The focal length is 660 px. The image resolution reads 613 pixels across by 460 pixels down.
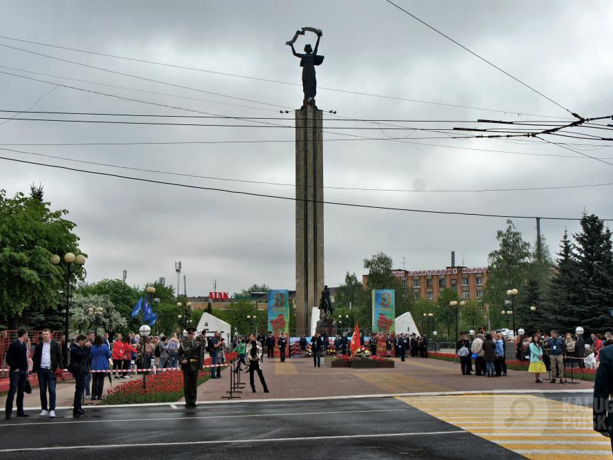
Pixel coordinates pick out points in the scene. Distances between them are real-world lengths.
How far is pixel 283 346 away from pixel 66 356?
2348 cm

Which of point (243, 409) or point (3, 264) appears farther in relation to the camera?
point (3, 264)

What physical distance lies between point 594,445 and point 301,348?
146 feet

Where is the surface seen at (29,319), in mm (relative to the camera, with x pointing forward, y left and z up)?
(49104, 20551, -6628)

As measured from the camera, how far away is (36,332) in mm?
27395

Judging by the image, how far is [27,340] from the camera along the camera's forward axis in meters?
16.8

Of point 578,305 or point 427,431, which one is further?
point 578,305

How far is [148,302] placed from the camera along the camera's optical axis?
48.3 meters

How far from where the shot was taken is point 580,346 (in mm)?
30232

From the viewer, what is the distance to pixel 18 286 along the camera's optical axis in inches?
1647

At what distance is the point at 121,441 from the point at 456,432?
5.73 meters

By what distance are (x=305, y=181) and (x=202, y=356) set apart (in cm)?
6011

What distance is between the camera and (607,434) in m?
5.80

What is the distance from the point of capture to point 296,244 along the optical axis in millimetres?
78624

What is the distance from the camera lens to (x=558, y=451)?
9.63m

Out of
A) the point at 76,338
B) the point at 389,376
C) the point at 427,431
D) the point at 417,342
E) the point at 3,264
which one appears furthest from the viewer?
the point at 417,342

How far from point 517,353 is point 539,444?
90.7 ft

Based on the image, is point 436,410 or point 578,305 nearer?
point 436,410

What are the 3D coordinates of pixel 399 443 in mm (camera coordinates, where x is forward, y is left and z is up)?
(10416, -1459, -3347)

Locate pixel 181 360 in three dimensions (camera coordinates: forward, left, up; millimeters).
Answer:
(17372, 3268, -3430)

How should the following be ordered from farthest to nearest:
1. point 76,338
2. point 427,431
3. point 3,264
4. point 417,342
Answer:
point 417,342 > point 3,264 > point 76,338 > point 427,431

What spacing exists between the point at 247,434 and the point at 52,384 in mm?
5845

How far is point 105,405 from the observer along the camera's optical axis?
1803 cm
